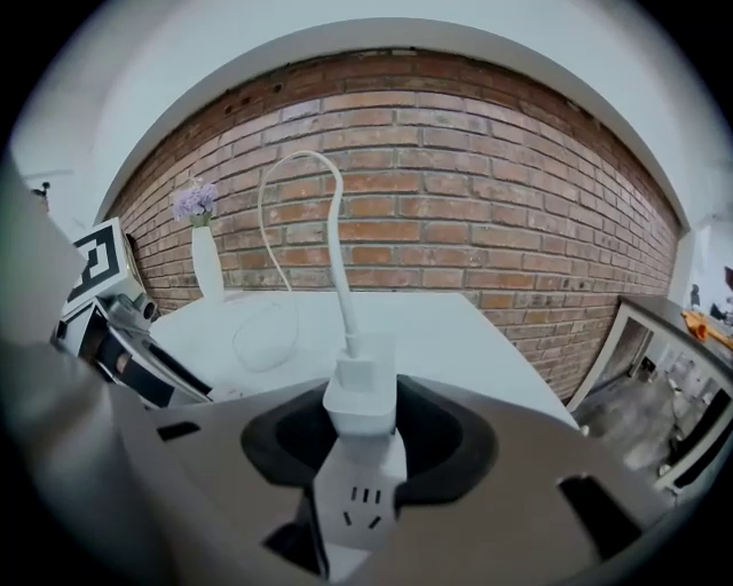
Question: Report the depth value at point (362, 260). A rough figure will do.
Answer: 0.44 m.

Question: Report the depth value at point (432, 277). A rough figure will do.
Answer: 0.44 m.

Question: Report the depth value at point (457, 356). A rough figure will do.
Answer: 0.21 m.

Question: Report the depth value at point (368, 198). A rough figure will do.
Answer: 0.39 m.

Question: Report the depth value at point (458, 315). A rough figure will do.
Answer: 0.32 m.

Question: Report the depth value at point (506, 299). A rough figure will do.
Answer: 0.44 m.

